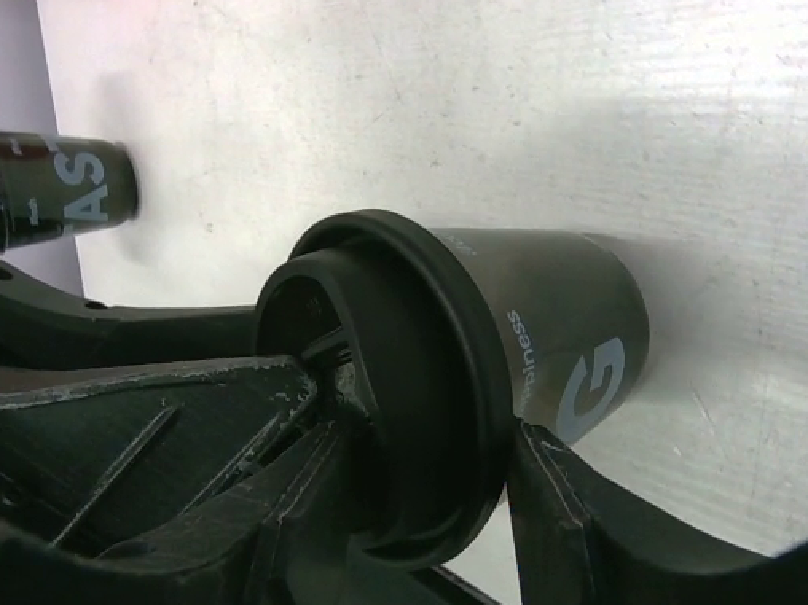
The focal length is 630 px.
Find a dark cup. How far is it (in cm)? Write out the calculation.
Location: (18, 188)
Endpoints: (35, 134), (35, 242)
Apparent span = 242 − 134 = 108 px
Actual span ≈ 7.4 cm
Depth = focal length × actual span ÷ apparent span = 630 × 7.4 ÷ 108 = 43.2 cm
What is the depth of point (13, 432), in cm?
15.3
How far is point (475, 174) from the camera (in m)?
0.24
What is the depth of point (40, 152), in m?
0.42
